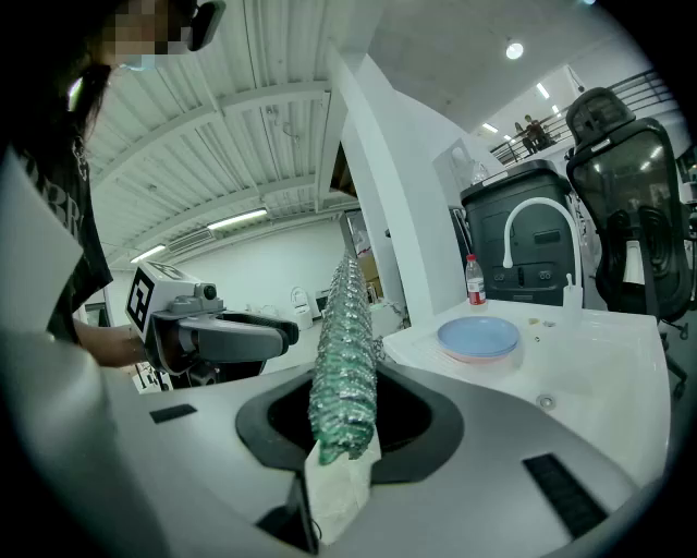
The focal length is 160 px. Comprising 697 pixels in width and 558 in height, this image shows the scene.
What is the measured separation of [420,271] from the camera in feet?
2.28

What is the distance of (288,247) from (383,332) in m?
3.61

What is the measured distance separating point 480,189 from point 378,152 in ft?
1.76

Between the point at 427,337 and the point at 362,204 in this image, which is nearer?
the point at 427,337

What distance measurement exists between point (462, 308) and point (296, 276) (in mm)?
3782

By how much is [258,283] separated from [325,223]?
7.407 ft

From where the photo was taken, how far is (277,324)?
0.16 m

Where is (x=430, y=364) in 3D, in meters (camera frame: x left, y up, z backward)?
(-0.219, -0.235, -0.397)

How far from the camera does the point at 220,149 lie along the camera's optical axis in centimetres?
141.5

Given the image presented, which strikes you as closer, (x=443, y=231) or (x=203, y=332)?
(x=203, y=332)

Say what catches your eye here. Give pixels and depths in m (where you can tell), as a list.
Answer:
- white faucet (574, 296)
- plate (477, 338): 0.426 m
- red-capped bottle (475, 280): 0.537 m

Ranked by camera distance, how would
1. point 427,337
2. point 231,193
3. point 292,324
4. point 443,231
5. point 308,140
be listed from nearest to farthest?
point 292,324, point 427,337, point 443,231, point 308,140, point 231,193

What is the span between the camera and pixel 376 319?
3.080 ft

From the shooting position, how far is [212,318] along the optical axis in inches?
5.27

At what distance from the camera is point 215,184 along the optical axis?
1965mm

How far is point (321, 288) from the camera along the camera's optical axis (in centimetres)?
402.2

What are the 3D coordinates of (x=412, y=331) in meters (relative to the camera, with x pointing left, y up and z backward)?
(-0.228, -0.196, -0.576)

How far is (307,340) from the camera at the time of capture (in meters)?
3.06
